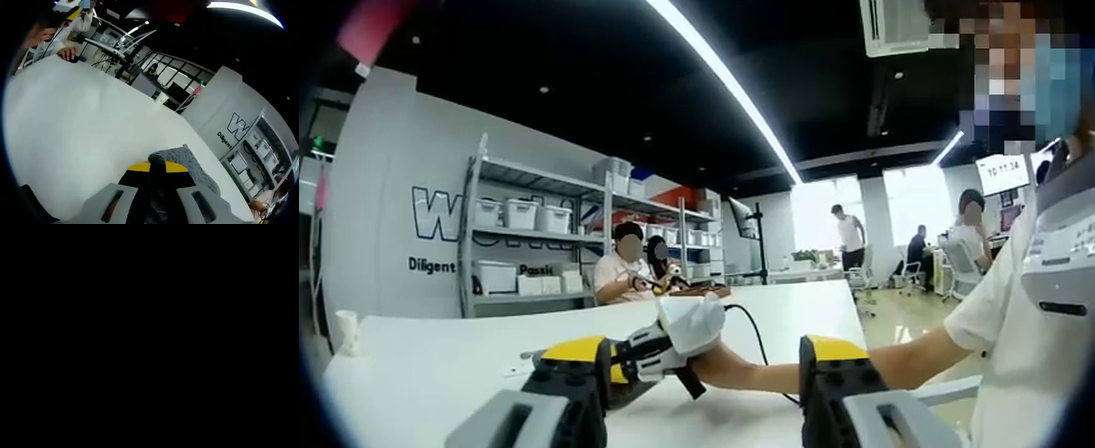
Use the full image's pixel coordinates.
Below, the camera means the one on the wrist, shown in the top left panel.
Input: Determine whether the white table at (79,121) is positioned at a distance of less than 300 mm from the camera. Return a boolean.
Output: True
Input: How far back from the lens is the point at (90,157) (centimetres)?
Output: Somewhere near 11.8 cm.
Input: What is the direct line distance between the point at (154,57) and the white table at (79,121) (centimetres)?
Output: approx 671.7 cm
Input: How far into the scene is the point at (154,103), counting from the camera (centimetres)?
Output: Looks like 64.9 cm.
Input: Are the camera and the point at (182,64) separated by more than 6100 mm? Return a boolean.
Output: False
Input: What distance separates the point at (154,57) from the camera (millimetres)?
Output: 5620 mm, roughly.
